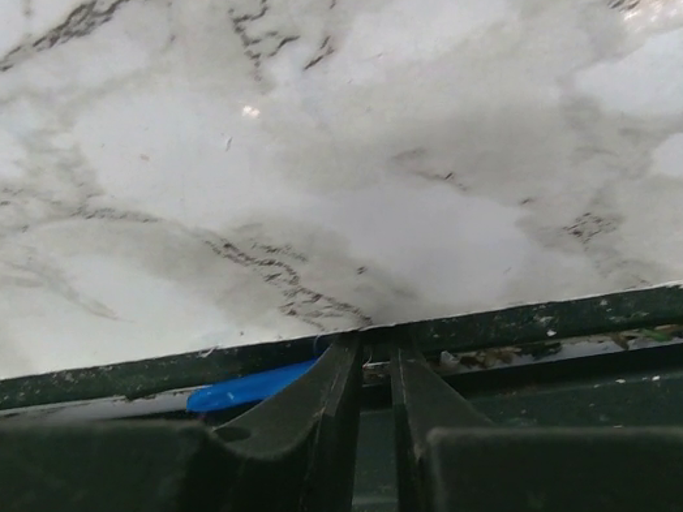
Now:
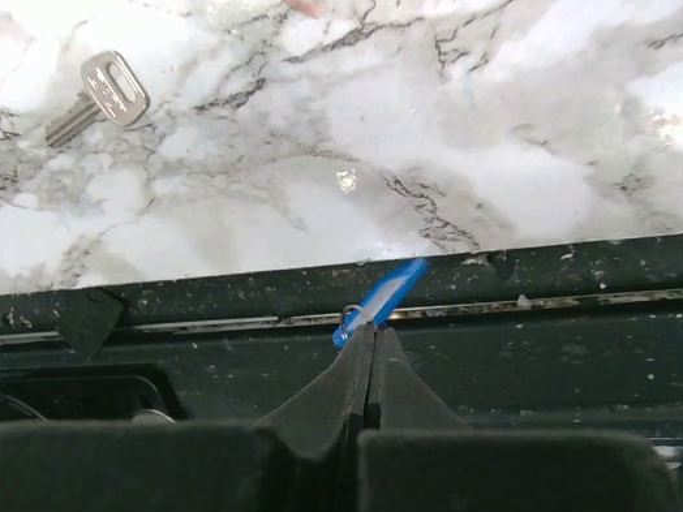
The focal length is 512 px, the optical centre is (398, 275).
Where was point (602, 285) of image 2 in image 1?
[551, 333]
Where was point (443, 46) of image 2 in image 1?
[250, 27]
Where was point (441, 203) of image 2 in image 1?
[303, 271]
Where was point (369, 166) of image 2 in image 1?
[178, 227]
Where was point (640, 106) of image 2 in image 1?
[600, 110]
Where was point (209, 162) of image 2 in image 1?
out of view
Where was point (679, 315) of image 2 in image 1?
[656, 378]
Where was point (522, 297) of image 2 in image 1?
[445, 354]
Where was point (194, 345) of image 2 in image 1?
hidden
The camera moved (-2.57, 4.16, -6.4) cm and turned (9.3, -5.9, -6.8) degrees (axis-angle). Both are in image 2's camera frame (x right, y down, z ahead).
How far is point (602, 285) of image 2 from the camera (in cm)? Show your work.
Same point in image 1: (551, 333)
Lens distortion: small
Corrected for the turn = (551, 333) rotated by (-9.3, 5.9, 6.8) degrees = (603, 446)
Parallax in y = 446 - 285 = 161 px
Pixels from centre = 446 - 275 = 171 px
Depth = (focal length * move down - pixels from centre * move ahead) / parallax = (512 * 4.16 - 171 * (-6.4)) / 161 = (2129.92 - (-1094.4)) / 161 = 3224.32 / 161 = 20.0 cm
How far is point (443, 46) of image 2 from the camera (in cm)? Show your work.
Same point in image 1: (250, 27)
Lens distortion: small
Corrected for the turn = (250, 27) rotated by (-9.3, 5.9, 6.8) degrees = (336, 116)
Parallax in x = 336 - 443 = -107 px
Pixels from centre = 336 - 398 = -62 px
Depth = (focal length * move right - pixels from centre * move ahead) / parallax = (512 * (-2.57) - (-62) * (-6.4)) / (-107) = (-1315.84 - 396.8) / (-107) = -1712.64 / (-107) = 16.0 cm
